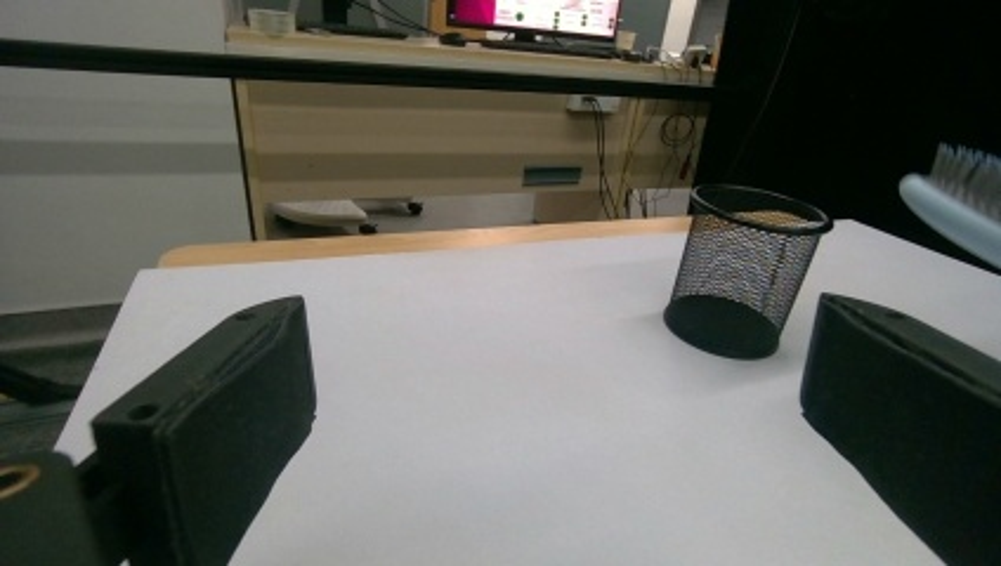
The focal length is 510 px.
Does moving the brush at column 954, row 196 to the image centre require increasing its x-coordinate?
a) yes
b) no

b

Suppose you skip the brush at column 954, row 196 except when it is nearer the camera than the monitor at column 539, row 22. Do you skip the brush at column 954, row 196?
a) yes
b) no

b

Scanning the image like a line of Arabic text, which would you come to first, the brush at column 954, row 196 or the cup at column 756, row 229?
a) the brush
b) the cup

a

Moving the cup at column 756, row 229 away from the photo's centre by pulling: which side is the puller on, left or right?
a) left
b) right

b

